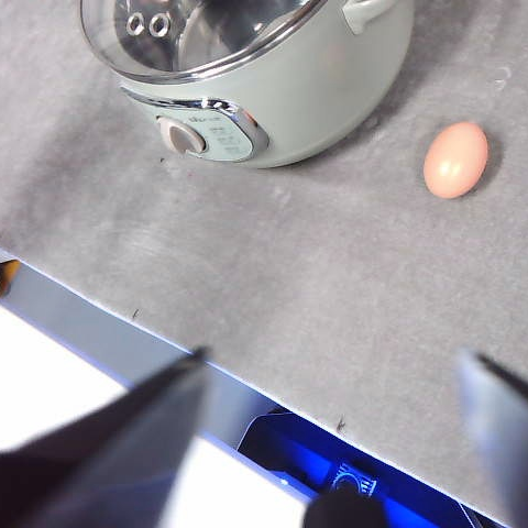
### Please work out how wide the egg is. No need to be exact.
43 mm

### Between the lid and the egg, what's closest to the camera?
the egg

